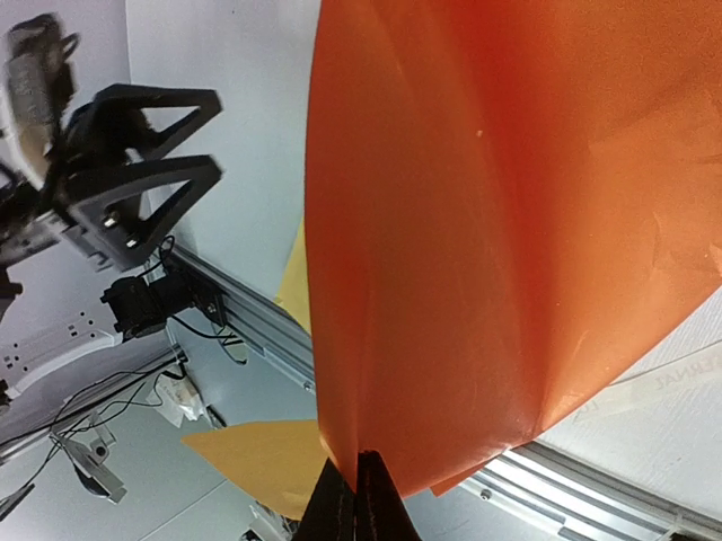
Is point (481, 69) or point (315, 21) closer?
point (481, 69)

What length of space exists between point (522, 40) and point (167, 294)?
0.559 metres

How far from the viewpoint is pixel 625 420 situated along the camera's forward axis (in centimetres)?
21.6

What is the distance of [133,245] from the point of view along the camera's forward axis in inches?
7.77

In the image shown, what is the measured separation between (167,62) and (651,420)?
637 mm

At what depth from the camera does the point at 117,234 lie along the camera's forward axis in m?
0.187

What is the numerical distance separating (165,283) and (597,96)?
589 millimetres

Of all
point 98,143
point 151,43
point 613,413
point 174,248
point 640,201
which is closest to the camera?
point 640,201

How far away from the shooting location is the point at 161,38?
421 millimetres

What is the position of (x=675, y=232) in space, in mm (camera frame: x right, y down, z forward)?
(174, -21, 159)

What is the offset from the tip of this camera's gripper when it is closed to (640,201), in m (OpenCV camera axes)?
(0.152, -0.089, 0.074)

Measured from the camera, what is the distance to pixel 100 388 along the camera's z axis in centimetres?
68.6

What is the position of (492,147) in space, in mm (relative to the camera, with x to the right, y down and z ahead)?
(77, -68, 197)

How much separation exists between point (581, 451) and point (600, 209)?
195mm

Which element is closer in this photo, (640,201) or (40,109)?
(40,109)

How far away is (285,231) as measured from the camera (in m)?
0.389

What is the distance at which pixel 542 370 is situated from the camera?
0.222 metres

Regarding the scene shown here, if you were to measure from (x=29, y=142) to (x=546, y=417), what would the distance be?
1.184 feet

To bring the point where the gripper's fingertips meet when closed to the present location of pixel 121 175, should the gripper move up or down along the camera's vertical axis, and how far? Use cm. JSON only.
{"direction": "up", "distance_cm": 9.9}

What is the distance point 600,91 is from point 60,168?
29.6 centimetres

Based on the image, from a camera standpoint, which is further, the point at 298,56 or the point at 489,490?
the point at 489,490

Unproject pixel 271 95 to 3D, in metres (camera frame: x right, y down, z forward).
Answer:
(-0.074, -0.160, 0.324)

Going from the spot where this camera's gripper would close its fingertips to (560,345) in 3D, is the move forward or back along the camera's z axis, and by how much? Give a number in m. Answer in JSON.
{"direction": "forward", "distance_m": 0.124}

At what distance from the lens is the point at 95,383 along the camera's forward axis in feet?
2.232

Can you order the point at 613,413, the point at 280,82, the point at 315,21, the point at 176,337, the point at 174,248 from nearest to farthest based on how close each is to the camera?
the point at 613,413 → the point at 315,21 → the point at 280,82 → the point at 174,248 → the point at 176,337

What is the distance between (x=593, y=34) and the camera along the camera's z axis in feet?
0.494

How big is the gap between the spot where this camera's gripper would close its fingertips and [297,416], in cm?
47.3
